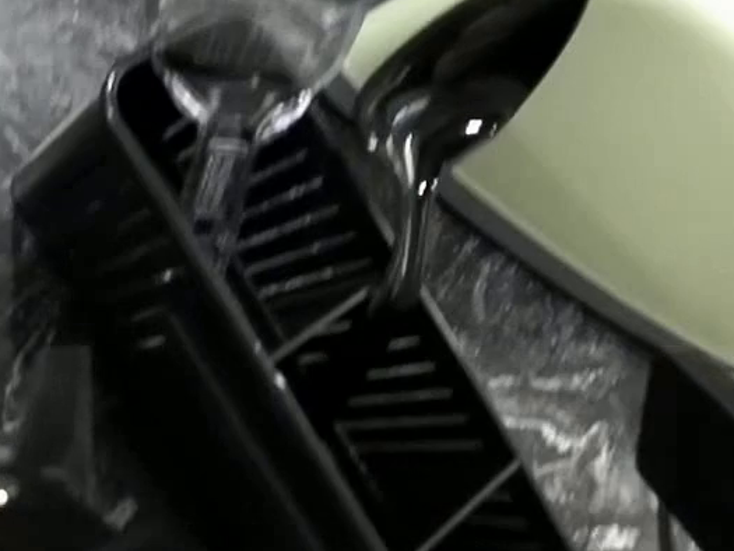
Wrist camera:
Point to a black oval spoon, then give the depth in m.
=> 498,44, 0.292 meters
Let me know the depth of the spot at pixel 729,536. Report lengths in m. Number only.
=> 0.147
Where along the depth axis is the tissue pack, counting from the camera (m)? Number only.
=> not found
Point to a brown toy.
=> not visible
